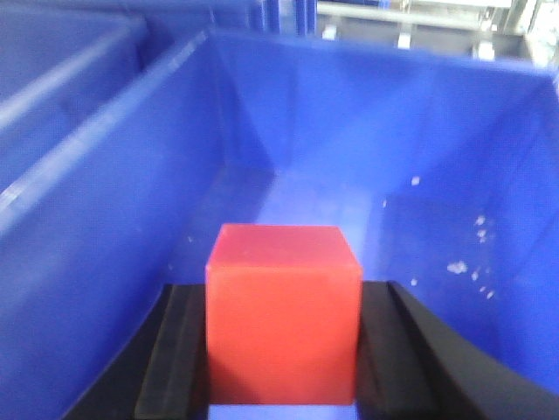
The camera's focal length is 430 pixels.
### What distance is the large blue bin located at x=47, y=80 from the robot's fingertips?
317 mm.

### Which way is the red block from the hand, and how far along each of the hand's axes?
1 mm to the right, 19 mm up and 19 mm back.

